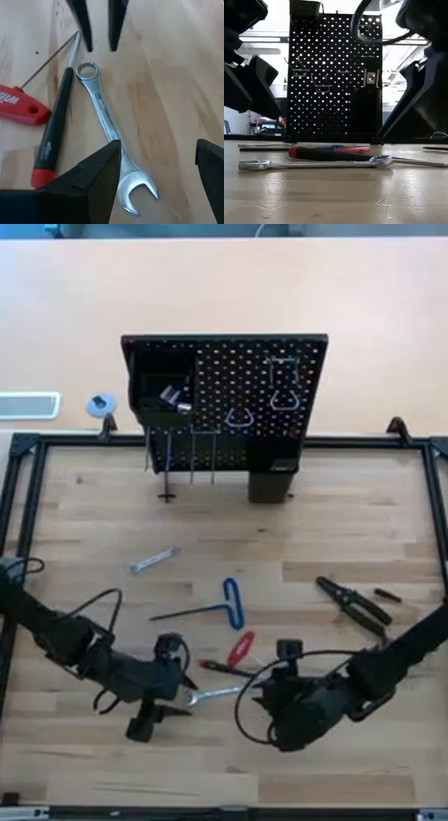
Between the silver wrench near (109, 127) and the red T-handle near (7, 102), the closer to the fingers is the silver wrench.
